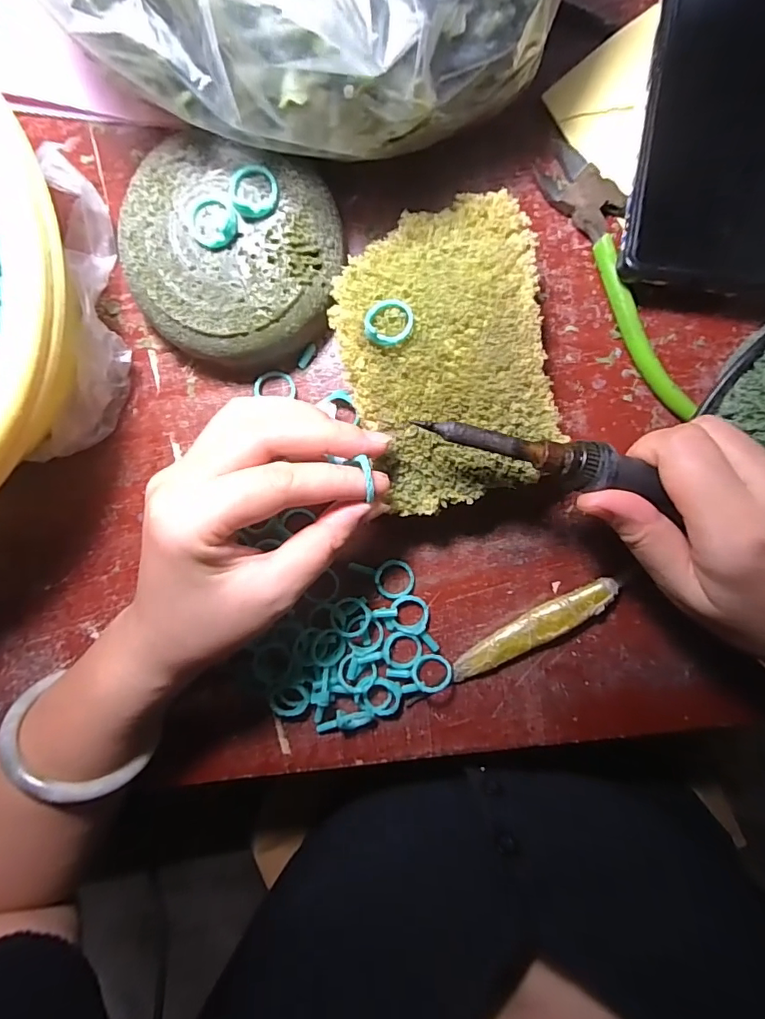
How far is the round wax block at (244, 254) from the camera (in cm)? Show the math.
Opposite edges: (230, 142), (231, 372)
Actual span ≈ 11.3 cm
Span in pixels = sqrt((231 - 230)^2 + (372 - 142)^2) = 230 px
Focal length ≈ 480 px
Depth = focal length * actual span / span in pixels = 480 * 11.3 / 230 = 23.6 cm
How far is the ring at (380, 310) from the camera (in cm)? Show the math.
Opposite edges: (363, 323), (414, 323)
Actual span ≈ 2.3 cm
Span in pixels = 414 - 363 = 51 px
Depth = focal length * actual span / span in pixels = 480 * 2.3 / 51 = 21.6 cm
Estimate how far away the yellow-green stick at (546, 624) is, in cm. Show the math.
Opposite edges: (452, 672), (619, 584)
Actual span ≈ 10.5 cm
Span in pixels = sqrt((619 - 452)^2 + (672 - 584)^2) = 189 px
Depth = focal length * actual span / span in pixels = 480 * 10.5 / 189 = 26.7 cm
